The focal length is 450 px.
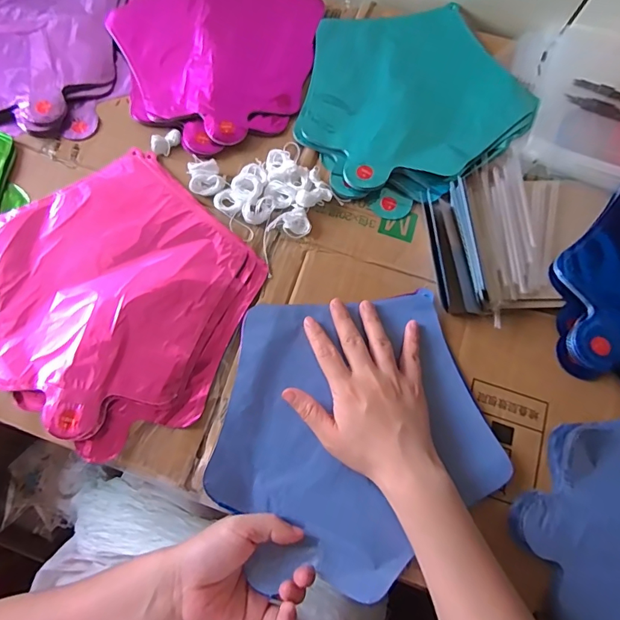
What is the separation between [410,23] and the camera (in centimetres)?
53.3

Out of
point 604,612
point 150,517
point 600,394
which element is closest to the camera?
point 604,612

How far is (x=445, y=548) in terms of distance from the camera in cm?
32.7

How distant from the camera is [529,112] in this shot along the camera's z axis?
0.497 metres

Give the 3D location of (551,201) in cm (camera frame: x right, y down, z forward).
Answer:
(23.3, -10.8, 46.8)

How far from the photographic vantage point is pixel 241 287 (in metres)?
0.412

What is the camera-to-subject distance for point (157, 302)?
391 millimetres

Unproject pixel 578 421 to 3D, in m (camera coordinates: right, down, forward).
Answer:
(0.225, 0.094, 0.413)

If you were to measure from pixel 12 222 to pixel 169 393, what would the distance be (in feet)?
0.755

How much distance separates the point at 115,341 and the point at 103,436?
0.080 m

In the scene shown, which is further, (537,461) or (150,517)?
(150,517)

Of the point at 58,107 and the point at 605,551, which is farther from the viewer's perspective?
the point at 58,107

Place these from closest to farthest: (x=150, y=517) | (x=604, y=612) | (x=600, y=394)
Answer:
(x=604, y=612) → (x=600, y=394) → (x=150, y=517)

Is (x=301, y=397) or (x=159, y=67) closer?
(x=301, y=397)

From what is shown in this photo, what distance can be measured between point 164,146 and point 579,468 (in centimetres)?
47.3

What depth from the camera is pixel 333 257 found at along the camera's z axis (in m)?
0.433

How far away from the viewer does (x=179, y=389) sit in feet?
1.246

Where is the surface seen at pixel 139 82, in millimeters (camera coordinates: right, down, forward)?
(-190, -251, 471)

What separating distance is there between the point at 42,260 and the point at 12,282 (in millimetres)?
32

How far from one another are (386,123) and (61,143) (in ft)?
1.121

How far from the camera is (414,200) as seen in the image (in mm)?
458

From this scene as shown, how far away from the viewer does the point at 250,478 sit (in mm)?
374

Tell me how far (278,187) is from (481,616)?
37.2cm
